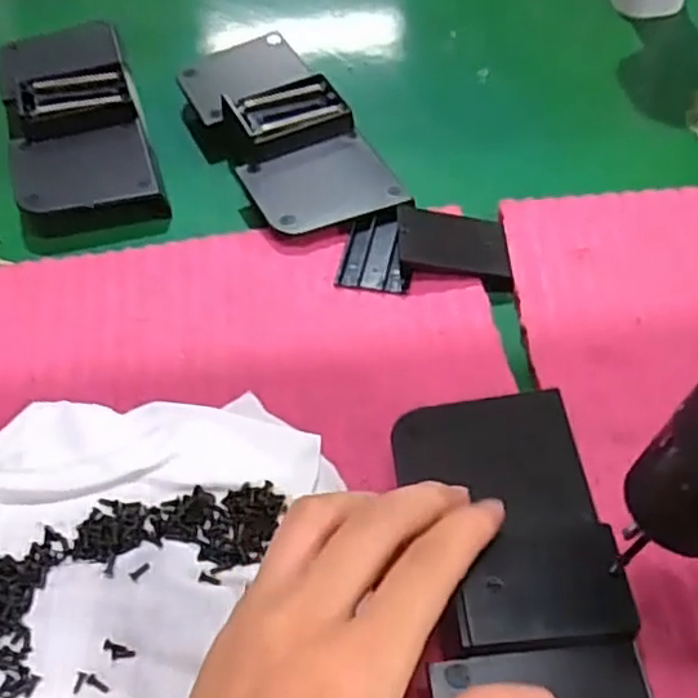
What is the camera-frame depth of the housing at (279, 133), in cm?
40.8
